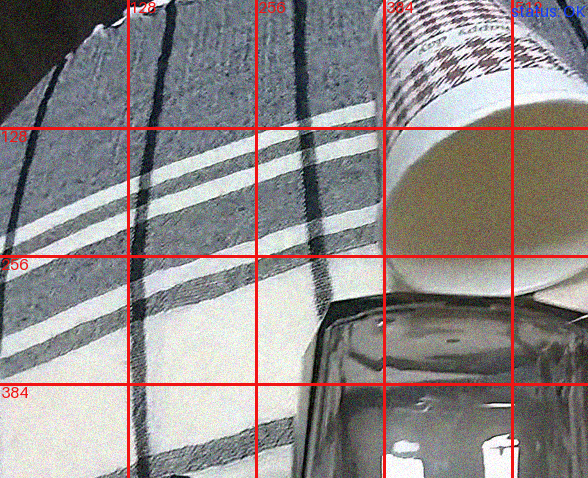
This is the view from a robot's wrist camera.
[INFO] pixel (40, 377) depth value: 6.7 in
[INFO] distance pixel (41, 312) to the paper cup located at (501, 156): 6.3 in
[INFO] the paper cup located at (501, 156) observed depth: 4.5 in
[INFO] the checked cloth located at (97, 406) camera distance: 6.3 in
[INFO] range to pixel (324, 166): 7.6 in
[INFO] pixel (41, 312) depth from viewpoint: 7.2 in
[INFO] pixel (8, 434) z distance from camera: 6.3 in
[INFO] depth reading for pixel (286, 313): 6.5 in
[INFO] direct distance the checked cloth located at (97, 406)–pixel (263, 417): 2.2 in
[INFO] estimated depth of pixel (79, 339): 6.8 in
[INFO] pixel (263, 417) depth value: 5.8 in
